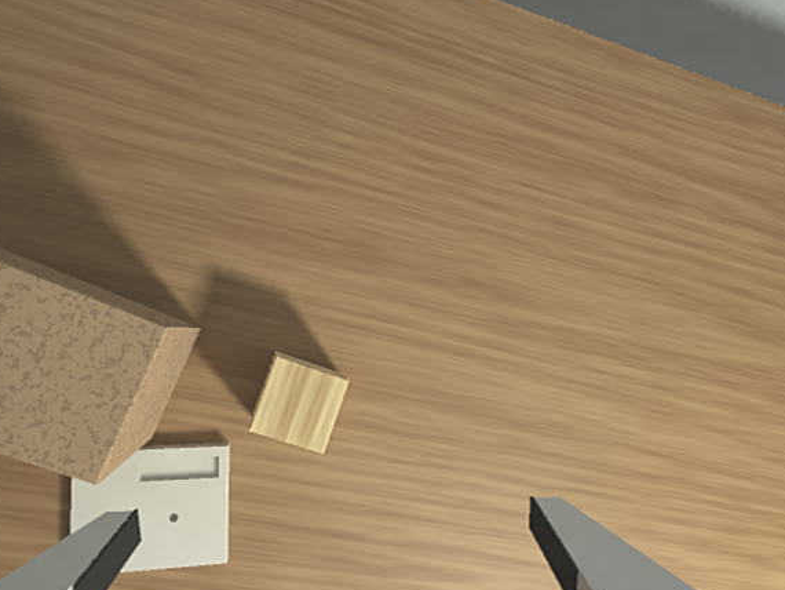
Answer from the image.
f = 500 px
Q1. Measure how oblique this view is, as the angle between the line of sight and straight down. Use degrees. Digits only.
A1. 14

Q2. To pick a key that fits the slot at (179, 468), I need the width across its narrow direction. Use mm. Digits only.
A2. 13

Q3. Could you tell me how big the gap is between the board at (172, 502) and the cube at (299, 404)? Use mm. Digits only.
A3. 20

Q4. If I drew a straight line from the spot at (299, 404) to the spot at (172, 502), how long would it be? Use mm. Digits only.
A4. 99

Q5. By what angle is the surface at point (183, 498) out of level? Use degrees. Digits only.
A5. 0

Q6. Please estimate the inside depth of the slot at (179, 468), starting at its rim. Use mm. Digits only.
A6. 3

